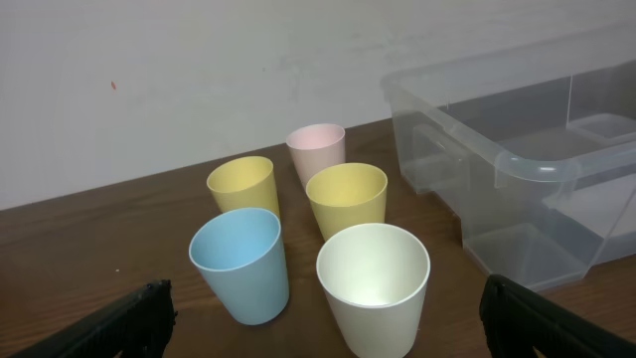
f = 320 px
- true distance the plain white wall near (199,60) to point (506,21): 55 centimeters
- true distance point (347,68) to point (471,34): 24 centimeters
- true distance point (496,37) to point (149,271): 69 centimeters
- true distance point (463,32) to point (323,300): 54 centimeters
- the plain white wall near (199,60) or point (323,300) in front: point (323,300)
